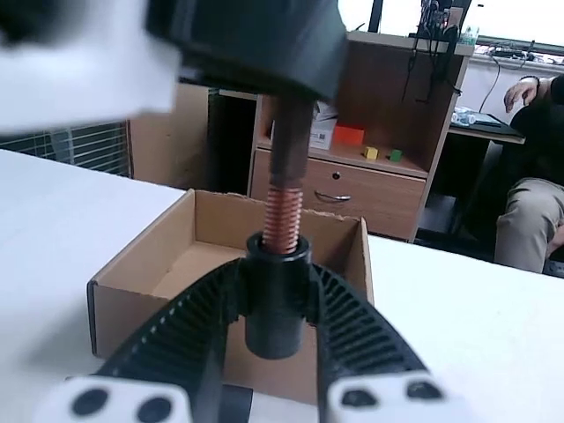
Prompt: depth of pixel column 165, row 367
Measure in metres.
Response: The depth is 0.083 metres.

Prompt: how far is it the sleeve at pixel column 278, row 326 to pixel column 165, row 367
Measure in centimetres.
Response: Estimated: 4.8 centimetres.

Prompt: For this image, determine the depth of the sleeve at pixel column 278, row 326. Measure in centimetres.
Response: Around 12.5 centimetres.

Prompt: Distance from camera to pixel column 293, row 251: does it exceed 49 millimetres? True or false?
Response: true

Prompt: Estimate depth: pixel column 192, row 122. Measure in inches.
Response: 48.3 inches.

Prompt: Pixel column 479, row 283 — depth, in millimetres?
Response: It's about 343 millimetres away.

